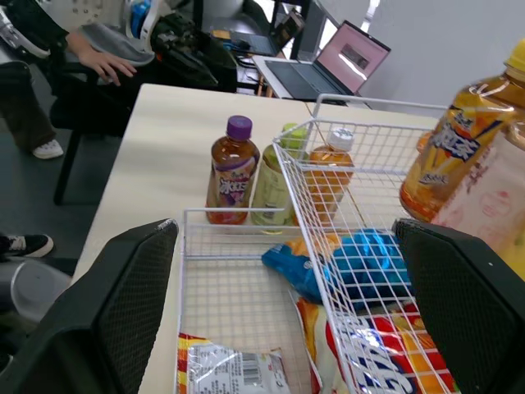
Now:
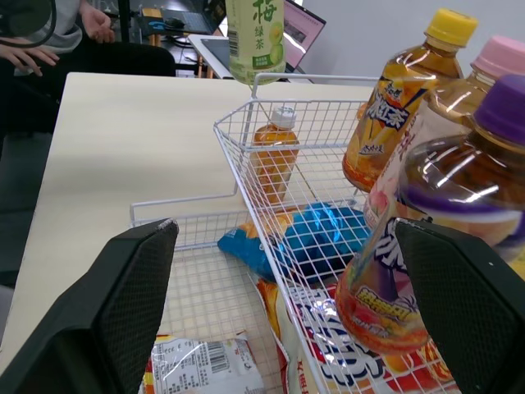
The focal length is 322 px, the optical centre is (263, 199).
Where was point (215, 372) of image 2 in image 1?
[247, 384]
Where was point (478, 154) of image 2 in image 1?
out of view
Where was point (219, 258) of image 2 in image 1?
[261, 272]
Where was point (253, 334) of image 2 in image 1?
[288, 353]
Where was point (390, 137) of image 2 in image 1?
[456, 168]
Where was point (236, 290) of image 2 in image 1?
[275, 306]
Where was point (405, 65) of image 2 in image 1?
[479, 95]
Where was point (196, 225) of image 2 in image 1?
[243, 236]
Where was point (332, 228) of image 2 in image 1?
[383, 255]
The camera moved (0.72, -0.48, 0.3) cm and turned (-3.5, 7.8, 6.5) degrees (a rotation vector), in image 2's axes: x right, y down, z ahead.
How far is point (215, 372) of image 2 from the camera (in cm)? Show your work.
Match in image 1: (247, 384)
Lens distortion: small
With the camera's turn undone = (247, 384) rotated by (3.5, -7.8, -6.5) degrees = (224, 364)
Parallax in x = 224 - 215 = 9 px, too small to triangulate
Estimated depth: about 26.7 cm
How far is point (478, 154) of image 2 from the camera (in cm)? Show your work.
Match in image 1: out of view, so can't triangulate
Estimated depth: about 13.4 cm
